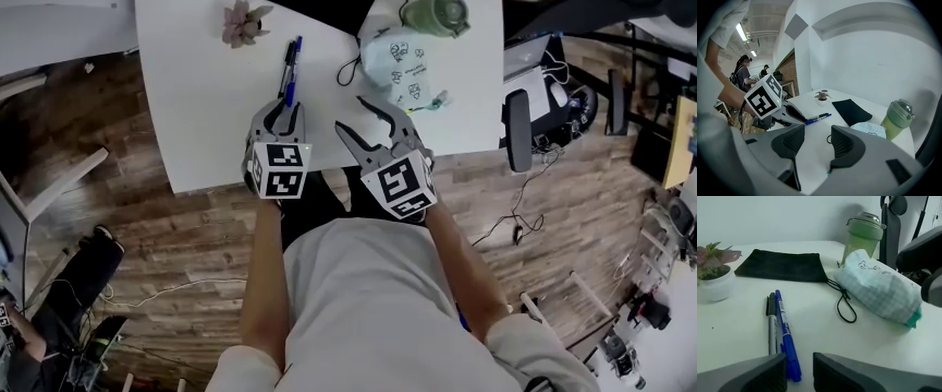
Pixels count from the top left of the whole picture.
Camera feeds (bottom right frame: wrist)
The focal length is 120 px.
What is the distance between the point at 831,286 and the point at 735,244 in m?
0.421

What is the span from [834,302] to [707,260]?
20.1 cm

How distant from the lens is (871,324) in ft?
0.614

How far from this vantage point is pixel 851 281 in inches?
8.39

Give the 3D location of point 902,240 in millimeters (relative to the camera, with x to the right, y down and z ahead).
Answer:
(1116, -694, 1446)

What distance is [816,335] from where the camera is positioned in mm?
150

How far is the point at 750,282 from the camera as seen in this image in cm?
20.7

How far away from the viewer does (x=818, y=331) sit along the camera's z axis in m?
0.156

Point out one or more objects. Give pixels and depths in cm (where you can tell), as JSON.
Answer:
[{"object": "black cord", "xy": [846, 309]}, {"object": "pale patterned pouch", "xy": [878, 291], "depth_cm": 19.6}]

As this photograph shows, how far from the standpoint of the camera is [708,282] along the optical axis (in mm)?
123

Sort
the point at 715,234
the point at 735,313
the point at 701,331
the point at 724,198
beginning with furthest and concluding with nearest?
1. the point at 715,234
2. the point at 724,198
3. the point at 735,313
4. the point at 701,331

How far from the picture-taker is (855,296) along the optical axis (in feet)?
0.742

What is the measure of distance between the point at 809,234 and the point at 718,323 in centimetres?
60.2

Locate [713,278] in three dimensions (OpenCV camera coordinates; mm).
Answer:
(-142, -22, 128)

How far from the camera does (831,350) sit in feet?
0.452

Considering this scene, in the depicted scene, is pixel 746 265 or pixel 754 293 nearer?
pixel 754 293

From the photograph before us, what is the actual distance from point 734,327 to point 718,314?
1.38 inches

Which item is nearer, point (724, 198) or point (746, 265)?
point (746, 265)
